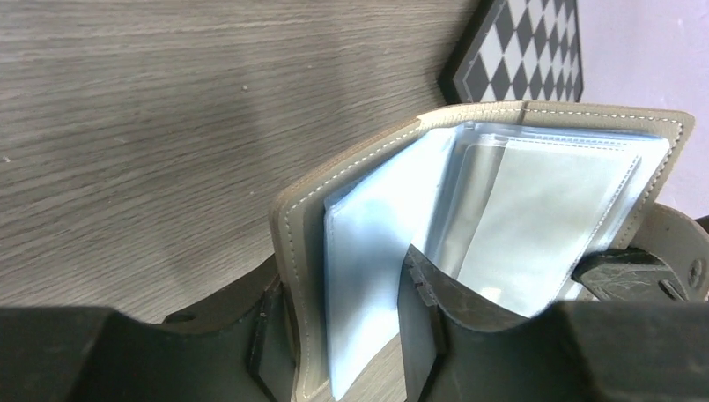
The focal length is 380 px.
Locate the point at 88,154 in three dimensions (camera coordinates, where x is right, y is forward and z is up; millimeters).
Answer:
(-100, 142, 17)

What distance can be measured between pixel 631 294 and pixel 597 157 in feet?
0.26

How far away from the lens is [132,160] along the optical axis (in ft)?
0.51

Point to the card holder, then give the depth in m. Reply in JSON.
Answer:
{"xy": [528, 207], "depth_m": 0.139}

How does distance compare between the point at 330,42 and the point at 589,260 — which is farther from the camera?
the point at 330,42

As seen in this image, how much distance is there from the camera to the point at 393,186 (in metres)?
0.11

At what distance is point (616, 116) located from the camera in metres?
0.13

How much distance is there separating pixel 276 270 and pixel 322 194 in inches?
1.04

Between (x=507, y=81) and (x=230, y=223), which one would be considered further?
(x=507, y=81)

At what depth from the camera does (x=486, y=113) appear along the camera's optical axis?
0.416ft

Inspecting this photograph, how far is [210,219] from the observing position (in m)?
0.18

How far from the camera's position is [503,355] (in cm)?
4.6

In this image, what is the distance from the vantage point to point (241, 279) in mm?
99

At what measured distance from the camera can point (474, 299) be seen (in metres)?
0.09

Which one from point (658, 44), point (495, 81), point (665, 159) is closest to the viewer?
point (665, 159)

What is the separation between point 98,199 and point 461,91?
261 mm

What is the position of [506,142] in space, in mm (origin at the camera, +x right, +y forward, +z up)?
(51, 126, 19)

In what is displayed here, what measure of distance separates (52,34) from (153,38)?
3.4 centimetres
